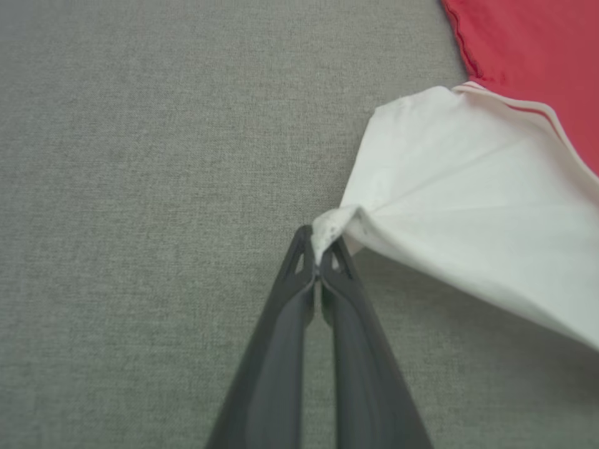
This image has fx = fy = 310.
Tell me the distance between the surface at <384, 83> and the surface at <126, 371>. 19.1 cm
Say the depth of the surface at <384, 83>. 17.6 cm
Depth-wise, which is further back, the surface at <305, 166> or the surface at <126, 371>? The surface at <305, 166>
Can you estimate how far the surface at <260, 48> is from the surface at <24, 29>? 18.8 cm
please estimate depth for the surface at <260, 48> 19.0 cm
